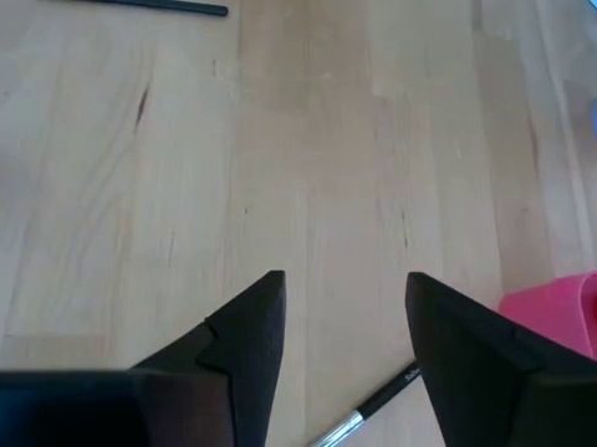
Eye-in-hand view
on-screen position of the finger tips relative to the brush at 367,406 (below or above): Above.
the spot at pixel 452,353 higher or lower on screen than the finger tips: Lower.
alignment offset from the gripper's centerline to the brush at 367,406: Right 1.9 centimeters and down 11.6 centimeters.
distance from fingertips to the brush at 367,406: 13.9 centimeters.
